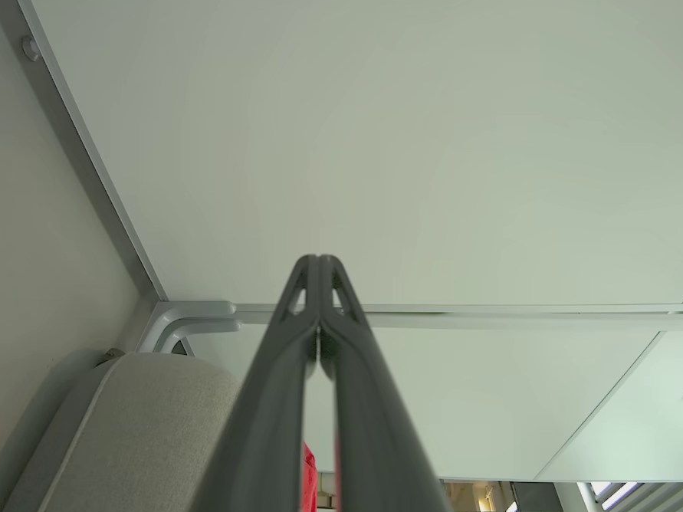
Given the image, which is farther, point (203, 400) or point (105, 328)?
point (105, 328)

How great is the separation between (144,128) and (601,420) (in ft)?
4.61

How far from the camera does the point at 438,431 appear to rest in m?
1.23

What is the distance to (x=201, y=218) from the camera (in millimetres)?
709

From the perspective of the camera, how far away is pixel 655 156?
25.83 inches

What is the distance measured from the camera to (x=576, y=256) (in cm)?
79.9

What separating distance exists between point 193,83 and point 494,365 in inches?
37.78

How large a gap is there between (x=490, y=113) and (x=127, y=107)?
1.891ft

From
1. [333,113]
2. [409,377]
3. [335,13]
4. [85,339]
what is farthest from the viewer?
[409,377]

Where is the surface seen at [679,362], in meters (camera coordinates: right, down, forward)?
(0.829, 0.260, 0.933)

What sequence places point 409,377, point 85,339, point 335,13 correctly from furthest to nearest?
point 409,377 > point 85,339 > point 335,13

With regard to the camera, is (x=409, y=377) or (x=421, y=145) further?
(x=409, y=377)

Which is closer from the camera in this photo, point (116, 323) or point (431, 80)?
point (431, 80)

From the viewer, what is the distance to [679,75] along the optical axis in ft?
1.89

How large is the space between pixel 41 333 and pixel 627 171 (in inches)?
41.64

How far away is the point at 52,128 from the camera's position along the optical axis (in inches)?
25.02

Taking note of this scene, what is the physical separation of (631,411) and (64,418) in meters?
1.41

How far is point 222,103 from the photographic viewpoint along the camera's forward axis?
1.907 ft

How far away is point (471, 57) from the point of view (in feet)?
1.85

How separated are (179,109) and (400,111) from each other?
1.153 ft

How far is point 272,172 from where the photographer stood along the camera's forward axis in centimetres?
66.0

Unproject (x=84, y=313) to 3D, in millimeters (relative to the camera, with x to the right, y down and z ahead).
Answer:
(-523, 116, 703)

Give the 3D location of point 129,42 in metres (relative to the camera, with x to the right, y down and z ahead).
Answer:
(-0.305, -0.310, 0.516)
